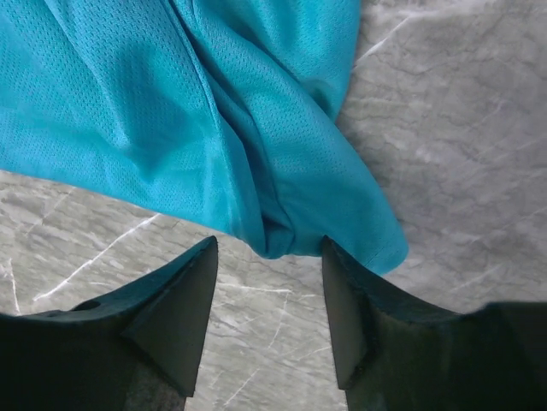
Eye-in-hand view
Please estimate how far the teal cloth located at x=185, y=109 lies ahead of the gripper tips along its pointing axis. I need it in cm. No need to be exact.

3 centimeters

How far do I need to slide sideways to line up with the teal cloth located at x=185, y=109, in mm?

32 millimeters to the left

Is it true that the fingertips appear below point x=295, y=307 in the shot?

no

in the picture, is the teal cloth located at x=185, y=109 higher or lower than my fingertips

higher

